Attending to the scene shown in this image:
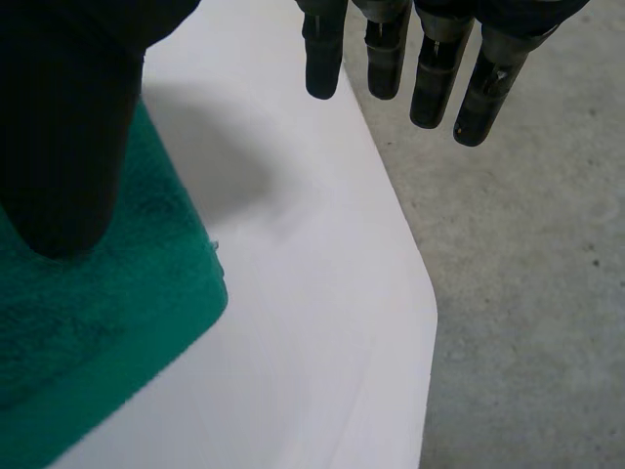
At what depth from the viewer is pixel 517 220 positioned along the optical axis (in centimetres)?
51.0

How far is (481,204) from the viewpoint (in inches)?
20.42

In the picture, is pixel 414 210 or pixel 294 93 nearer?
pixel 294 93

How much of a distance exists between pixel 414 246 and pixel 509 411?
1.101 ft

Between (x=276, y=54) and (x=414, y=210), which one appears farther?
(x=414, y=210)

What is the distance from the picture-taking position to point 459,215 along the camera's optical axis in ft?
1.76

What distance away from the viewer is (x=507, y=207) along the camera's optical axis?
0.51m

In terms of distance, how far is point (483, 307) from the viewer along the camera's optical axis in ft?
1.89

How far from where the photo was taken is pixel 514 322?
567 millimetres

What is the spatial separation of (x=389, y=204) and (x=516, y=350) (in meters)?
0.31

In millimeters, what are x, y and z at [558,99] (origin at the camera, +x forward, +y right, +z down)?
(443, 290, -154)

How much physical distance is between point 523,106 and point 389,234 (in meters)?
0.22

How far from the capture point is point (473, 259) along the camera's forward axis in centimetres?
55.2

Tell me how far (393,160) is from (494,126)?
0.13 meters

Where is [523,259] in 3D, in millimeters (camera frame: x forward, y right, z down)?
(526, 296, 39)

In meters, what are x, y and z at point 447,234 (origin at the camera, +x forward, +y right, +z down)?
(0.551, 0.199, 0.004)

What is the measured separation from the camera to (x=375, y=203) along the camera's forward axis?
0.47 metres

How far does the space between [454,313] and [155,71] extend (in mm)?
532

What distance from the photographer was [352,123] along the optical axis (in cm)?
47.1

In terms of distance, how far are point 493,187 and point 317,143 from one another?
0.27 m
